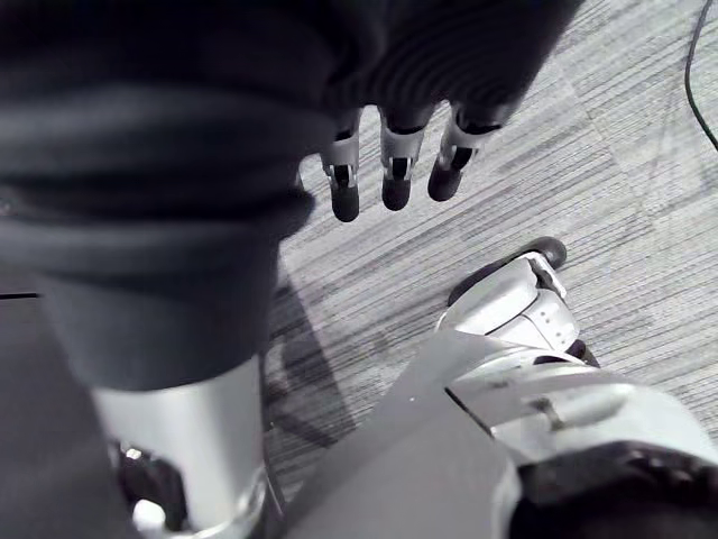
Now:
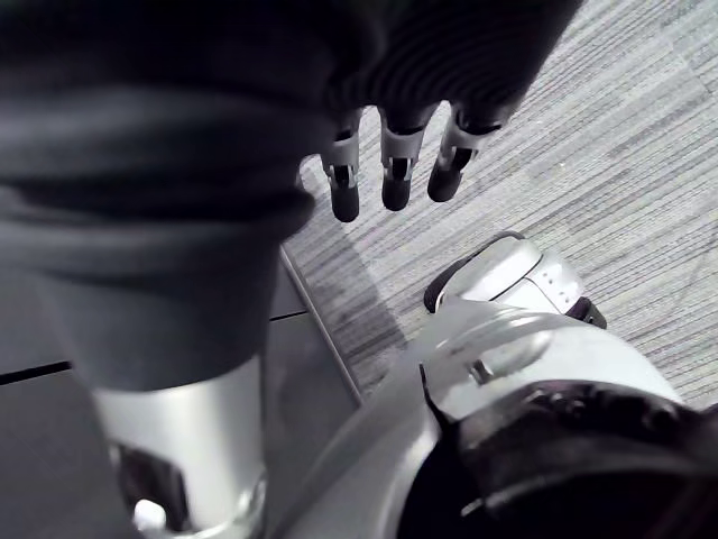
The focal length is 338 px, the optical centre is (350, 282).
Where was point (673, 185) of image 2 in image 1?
[551, 203]
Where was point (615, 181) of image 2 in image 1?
[502, 195]
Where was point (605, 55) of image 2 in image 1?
hidden
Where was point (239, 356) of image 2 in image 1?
on the gripper
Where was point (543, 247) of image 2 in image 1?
[439, 251]
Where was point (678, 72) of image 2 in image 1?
[565, 98]
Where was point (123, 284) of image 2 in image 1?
on the gripper
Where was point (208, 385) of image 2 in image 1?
on the gripper
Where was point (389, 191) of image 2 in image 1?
on the gripper
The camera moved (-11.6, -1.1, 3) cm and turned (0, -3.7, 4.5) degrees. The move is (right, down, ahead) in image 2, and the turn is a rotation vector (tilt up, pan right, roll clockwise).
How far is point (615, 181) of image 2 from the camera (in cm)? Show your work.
Match in image 1: (502, 195)
Lens distortion: small
With the camera's turn undone = (502, 195) rotated by (0, 3.7, -4.5) degrees = (521, 179)
Shift in x = 521 - 615 = -94 px
Pixels from centre = 521 - 350 = 171 px
Depth = (focal length · move right - pixels from centre · move ahead) / shift = (338 · (-11.6) - 171 · 3) / (-94) = (-3920.8 - 513) / (-94) = -4433.8 / (-94) = 47.2 cm
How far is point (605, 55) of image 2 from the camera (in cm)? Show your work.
Match in image 1: hidden, so can't triangulate
Depth ≈ 46.4 cm
